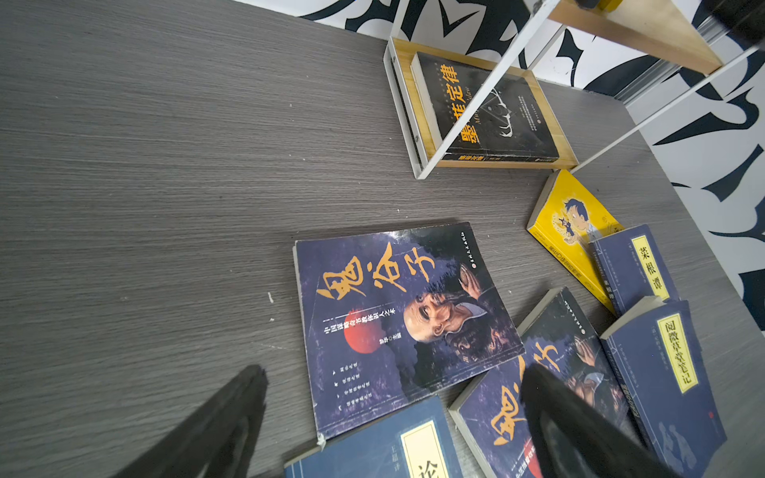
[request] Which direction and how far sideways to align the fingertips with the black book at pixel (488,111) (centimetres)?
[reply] Right: 13.8 cm.
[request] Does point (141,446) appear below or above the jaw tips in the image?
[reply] Below.
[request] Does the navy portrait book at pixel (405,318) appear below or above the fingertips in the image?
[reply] Above.
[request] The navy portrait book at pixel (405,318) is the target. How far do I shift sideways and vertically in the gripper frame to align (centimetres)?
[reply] Right: 1.6 cm; down: 10.2 cm.
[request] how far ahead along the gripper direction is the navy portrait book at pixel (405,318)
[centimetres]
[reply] 13.5 cm.
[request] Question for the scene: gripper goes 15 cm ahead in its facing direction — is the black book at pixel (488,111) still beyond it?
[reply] Yes.
